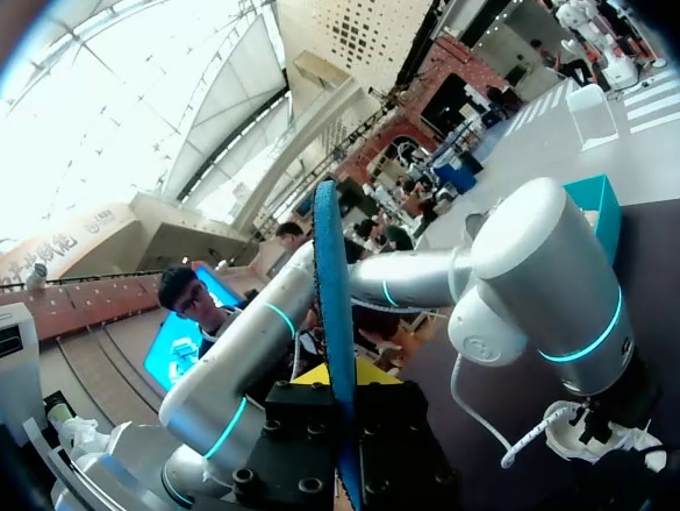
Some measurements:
When you look at this photo, can you tell me which of the two, the point at (167, 260) or the point at (247, 234), is positioned farther away from the camera that took it? point at (247, 234)
Kindly provide the distance between the point at (279, 103) and the point at (444, 133). Answer in feet. Roughly is fine. 18
What's the distance from my viewpoint to the point at (392, 62), in feet? Roughly is fine. 18
depth of the point at (444, 133)
Answer in feet. Roughly is fine. 20
